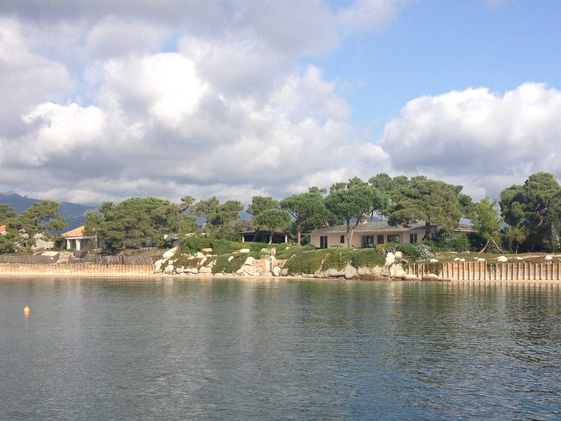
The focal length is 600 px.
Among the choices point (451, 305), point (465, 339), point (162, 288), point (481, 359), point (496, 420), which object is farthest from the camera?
point (162, 288)

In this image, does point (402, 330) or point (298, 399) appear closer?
point (298, 399)

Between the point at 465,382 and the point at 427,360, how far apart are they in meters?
3.84

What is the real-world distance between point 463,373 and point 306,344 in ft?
27.5

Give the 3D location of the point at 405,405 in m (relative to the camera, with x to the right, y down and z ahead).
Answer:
(3.43, 5.36, 16.11)

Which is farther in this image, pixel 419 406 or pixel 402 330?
pixel 402 330

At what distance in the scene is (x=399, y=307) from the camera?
140 ft

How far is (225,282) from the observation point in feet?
263

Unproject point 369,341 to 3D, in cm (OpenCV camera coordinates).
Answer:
(408, 604, 2726)

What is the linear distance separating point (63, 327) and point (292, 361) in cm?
1654

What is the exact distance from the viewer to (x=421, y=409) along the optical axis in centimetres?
1567

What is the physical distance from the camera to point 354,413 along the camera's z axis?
606 inches

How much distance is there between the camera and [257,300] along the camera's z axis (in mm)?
49692

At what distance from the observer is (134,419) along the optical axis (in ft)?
50.3

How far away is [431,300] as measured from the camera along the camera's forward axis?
47.5 m

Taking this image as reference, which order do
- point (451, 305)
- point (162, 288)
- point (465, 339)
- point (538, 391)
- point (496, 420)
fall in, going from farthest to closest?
point (162, 288) → point (451, 305) → point (465, 339) → point (538, 391) → point (496, 420)

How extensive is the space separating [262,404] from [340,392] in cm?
252

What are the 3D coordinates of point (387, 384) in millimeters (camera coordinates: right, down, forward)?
(3368, 5502, 18620)

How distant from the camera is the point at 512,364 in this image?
21.4 metres

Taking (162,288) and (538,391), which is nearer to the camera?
(538,391)

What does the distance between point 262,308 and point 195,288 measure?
2503 centimetres

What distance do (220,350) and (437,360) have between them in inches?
356

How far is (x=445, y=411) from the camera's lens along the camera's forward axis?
50.6 ft
